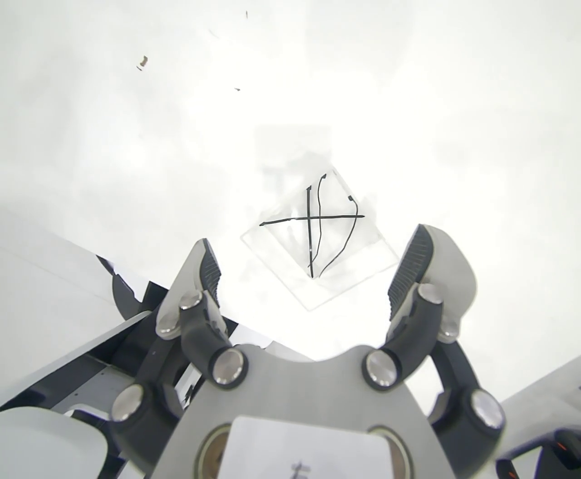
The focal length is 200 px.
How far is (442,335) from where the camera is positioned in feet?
0.24

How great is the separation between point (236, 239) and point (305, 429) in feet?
0.62

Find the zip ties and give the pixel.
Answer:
[310,236]

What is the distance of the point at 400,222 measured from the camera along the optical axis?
19.2cm

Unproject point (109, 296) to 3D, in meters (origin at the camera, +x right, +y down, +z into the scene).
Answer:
(-1.131, 0.414, 1.154)

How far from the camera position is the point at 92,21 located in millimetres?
154

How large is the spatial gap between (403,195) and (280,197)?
114 millimetres

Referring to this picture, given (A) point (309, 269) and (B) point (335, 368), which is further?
(A) point (309, 269)

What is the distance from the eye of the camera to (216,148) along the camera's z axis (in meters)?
0.18

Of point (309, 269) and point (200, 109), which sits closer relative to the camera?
point (200, 109)

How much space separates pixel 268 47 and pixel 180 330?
188mm

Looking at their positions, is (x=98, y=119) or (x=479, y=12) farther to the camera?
(x=98, y=119)

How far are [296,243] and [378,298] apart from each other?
112 millimetres

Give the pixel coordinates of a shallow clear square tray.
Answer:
(317, 293)

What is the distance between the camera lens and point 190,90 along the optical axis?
166mm

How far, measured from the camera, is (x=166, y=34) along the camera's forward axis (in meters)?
0.15

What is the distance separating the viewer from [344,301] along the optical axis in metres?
0.23

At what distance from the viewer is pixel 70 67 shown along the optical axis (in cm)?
16.6

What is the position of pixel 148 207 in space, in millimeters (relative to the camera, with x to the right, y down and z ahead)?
(-165, -16, 208)
